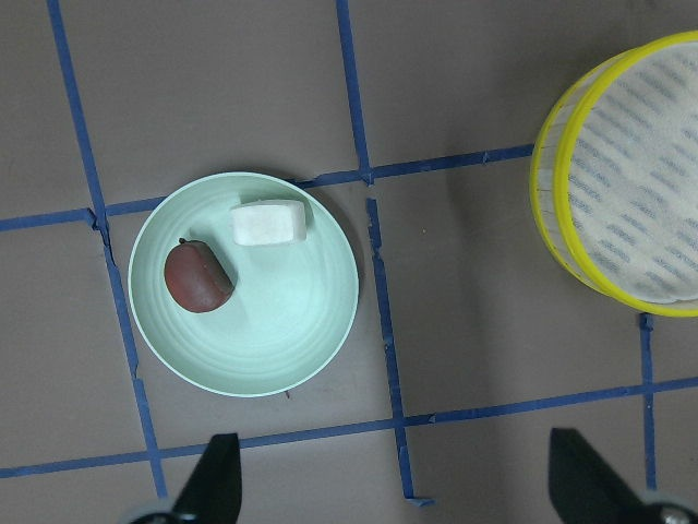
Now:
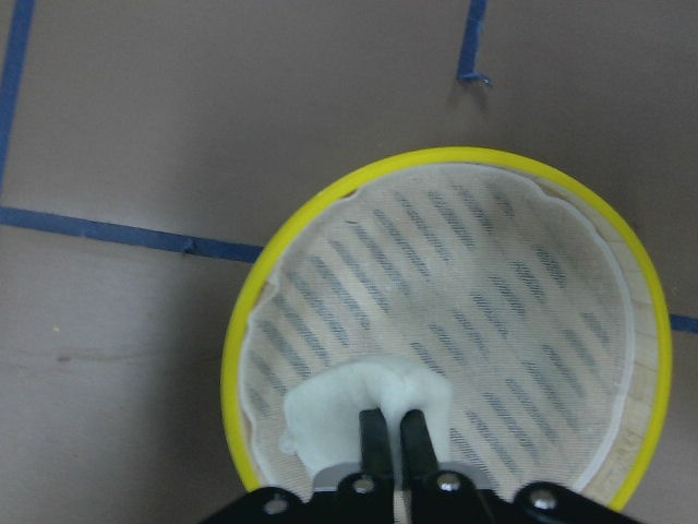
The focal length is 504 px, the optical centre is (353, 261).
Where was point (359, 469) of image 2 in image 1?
on the gripper
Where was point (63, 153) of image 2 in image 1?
[450, 141]
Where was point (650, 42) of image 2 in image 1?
out of view
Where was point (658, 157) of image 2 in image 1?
out of view
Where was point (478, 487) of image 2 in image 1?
on the gripper
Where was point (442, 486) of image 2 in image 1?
on the gripper
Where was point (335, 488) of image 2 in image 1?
on the gripper
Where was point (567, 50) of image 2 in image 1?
out of view
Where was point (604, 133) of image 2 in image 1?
out of view
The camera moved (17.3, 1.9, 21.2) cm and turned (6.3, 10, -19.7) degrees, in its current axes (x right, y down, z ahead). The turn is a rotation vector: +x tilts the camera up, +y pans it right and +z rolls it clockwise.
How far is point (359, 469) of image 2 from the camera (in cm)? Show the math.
In image 1: it moves with the camera, so can't triangulate
Depth by eye: about 12.6 cm
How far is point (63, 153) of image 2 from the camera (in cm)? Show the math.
In image 1: (450, 141)
Lens distortion: small
Without the rotation = (450, 141) rotated by (-6.3, -10, 19.7) degrees = (386, 223)
Parallax in x = 386 - 63 = 323 px
Pixels from centre = 386 - 353 = 33 px
Depth = (focal length * move right - pixels from centre * move ahead) / parallax = (504 * 17.3 - 33 * 21.2) / 323 = (8719.2 - 699.6) / 323 = 8019.6 / 323 = 24.8 cm
